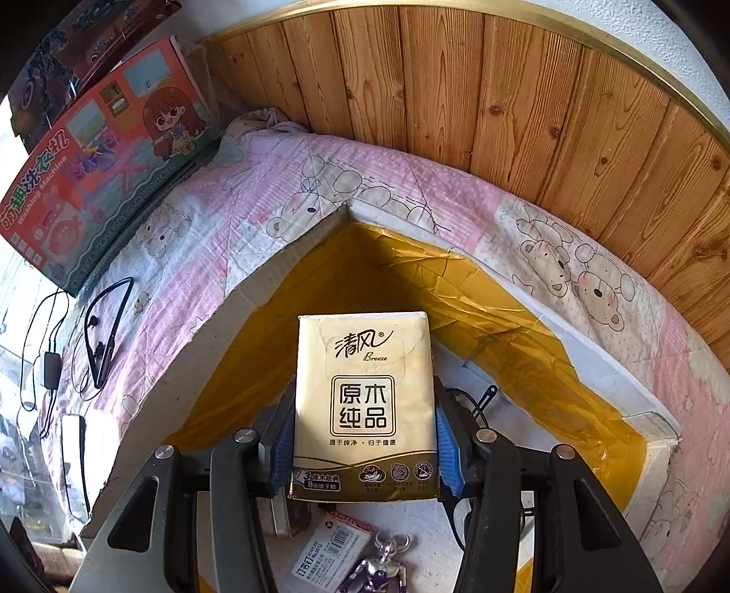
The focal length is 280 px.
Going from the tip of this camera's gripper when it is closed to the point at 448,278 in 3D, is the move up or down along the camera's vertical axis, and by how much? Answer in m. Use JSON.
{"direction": "up", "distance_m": 0.053}

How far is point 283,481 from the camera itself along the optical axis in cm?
7.0

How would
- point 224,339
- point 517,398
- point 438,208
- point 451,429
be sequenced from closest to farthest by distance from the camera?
point 451,429
point 224,339
point 517,398
point 438,208

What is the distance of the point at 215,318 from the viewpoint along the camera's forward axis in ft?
0.366

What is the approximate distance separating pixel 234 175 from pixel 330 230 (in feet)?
1.053

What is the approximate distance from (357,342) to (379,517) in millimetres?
140

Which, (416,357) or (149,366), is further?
(149,366)

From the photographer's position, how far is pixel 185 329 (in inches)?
10.36

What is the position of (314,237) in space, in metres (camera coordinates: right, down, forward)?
(-0.023, -0.035, 0.125)

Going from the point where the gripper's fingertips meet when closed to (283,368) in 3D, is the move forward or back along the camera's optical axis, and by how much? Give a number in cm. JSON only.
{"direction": "forward", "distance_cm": 4.2}

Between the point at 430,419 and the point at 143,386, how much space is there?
32.8 cm

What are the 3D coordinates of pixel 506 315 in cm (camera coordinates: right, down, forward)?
(6.3, 0.1, 11.4)

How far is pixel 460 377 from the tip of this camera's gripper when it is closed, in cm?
9.6

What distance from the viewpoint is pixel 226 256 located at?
28.4cm

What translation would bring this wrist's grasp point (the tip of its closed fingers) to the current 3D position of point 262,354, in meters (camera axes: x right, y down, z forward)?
(-0.058, -0.014, 0.019)

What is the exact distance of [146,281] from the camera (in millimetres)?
313

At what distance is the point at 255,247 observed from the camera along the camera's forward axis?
10.93 inches

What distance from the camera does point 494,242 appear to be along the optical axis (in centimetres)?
22.3

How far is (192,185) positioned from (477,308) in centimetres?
45.4

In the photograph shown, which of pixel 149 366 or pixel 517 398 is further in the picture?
pixel 149 366

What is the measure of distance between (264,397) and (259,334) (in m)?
0.060

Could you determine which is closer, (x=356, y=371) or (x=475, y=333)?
(x=356, y=371)

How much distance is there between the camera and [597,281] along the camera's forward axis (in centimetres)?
18.0

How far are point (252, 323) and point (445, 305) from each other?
10.0 centimetres

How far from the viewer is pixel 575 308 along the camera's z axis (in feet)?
0.585

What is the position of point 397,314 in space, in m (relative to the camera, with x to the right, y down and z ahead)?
(0.012, 0.000, 0.105)

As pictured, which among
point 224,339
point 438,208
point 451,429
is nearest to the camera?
point 451,429
